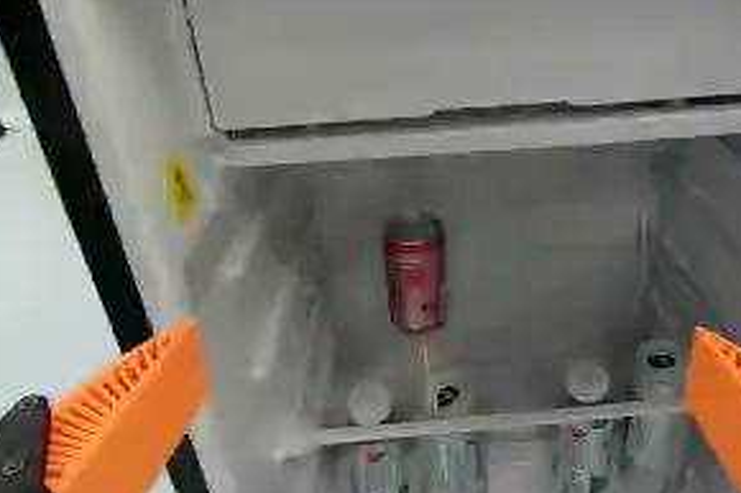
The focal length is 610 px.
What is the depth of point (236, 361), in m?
0.400
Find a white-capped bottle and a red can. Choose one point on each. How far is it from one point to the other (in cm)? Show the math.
White-capped bottle: pixel (374, 468), depth ≈ 56.5 cm
Red can: pixel (417, 269), depth ≈ 54.6 cm
Offset across the image ≈ 19.1 cm
Depth offset = 56.5 − 54.6 = 1.9 cm
Total distance = √(offset across the image² + depth offset²) = √(19.1² + 1.9²) = 19.2 cm
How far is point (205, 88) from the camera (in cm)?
34.2
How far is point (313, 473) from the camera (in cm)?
57.3
